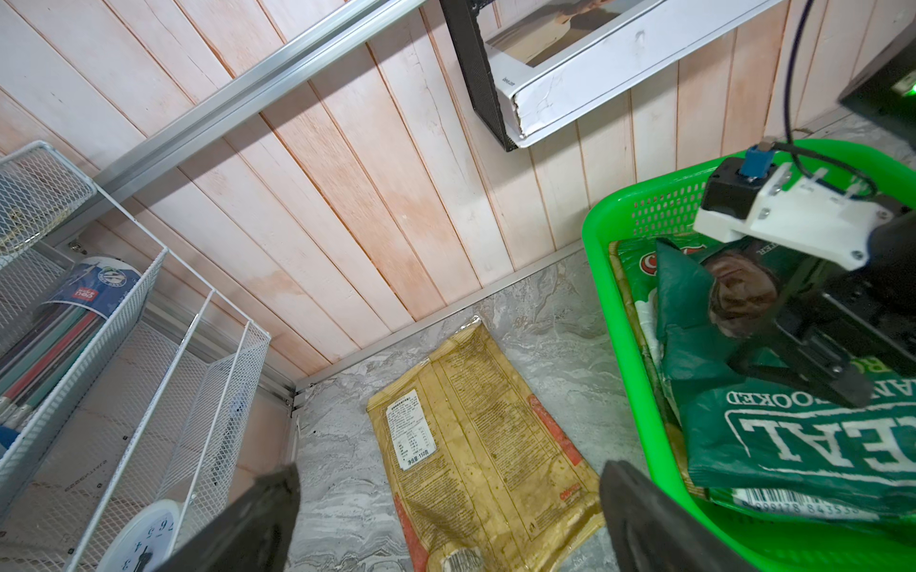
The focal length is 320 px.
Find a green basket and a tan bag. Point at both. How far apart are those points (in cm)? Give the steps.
Green basket: pixel (653, 207), depth ~ 38.5 cm
Tan bag: pixel (494, 483), depth ~ 34.5 cm
Gap across the image ~ 34.9 cm
Depth gap = 38.5 - 34.5 = 4.0 cm
Total distance = sqrt(gap across the image**2 + depth gap**2) = sqrt(34.9**2 + 4.0**2) = 35.1 cm
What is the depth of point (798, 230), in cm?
19.2
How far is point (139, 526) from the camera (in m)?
0.31
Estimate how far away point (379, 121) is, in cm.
38.5
